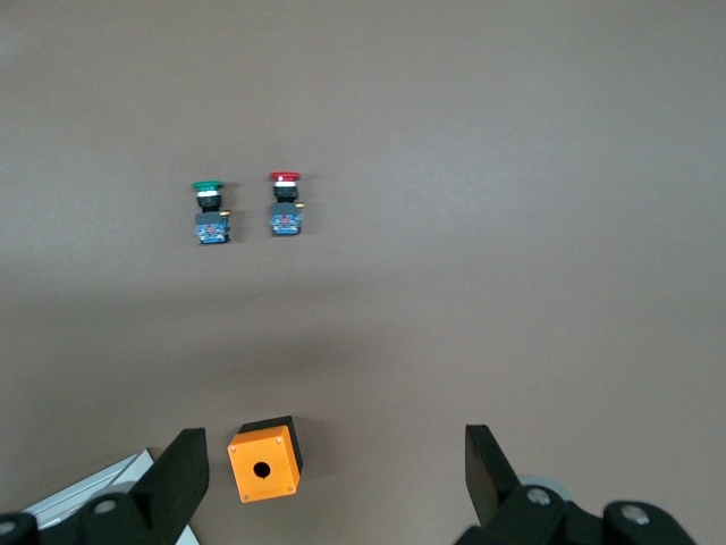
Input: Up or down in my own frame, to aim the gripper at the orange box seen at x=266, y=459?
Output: Shift down.
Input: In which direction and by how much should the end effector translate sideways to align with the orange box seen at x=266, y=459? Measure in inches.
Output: 4.4 in left, approximately.
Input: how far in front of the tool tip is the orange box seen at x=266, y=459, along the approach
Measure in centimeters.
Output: Around 36.2 cm to go.
